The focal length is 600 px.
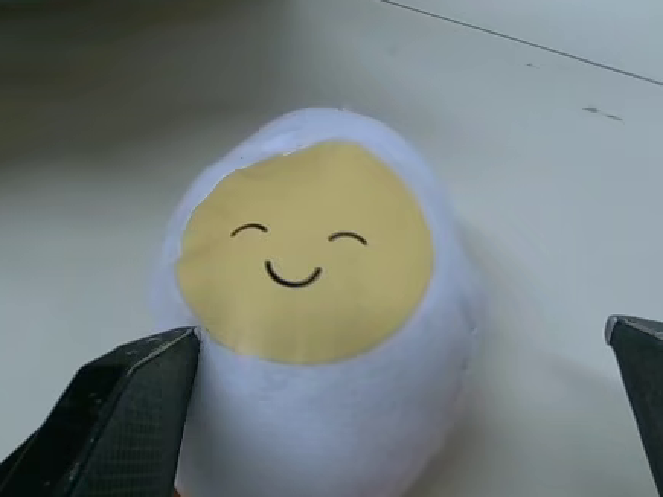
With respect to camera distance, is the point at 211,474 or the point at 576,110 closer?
the point at 211,474

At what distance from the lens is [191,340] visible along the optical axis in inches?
3.74

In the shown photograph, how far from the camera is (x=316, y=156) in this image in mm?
125

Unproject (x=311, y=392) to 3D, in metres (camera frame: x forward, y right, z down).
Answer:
(0.096, -0.003, 0.023)

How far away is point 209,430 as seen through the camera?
95 mm

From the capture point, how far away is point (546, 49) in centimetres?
22.0

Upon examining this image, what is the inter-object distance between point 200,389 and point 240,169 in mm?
49

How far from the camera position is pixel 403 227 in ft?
0.372

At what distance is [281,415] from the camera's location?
0.096 m

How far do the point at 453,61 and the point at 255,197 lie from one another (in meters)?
0.127

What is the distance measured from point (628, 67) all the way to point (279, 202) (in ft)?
0.517

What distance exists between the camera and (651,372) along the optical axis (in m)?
0.087

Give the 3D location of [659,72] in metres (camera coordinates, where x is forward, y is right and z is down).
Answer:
(0.209, 0.115, -0.062)

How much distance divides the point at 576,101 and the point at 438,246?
0.391 feet

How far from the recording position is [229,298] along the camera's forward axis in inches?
4.10

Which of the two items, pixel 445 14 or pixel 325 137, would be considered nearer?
pixel 325 137

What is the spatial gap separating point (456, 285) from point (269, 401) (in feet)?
0.135

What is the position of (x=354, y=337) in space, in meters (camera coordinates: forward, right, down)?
(0.099, 0.004, 0.015)

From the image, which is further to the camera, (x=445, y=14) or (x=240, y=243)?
(x=445, y=14)

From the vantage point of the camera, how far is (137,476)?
73 millimetres

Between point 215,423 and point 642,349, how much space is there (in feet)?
0.222
